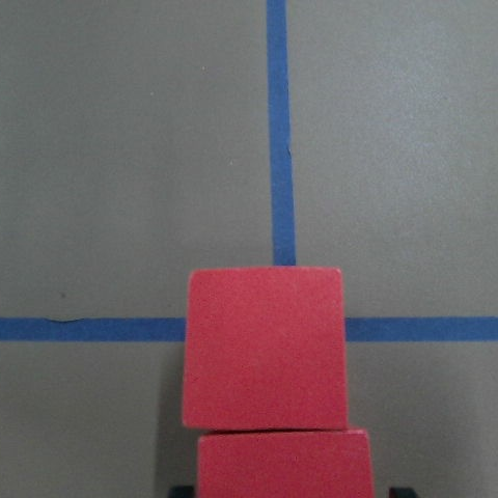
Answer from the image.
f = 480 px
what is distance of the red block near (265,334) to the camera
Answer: Looks like 6.0 inches.
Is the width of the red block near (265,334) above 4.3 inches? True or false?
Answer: False
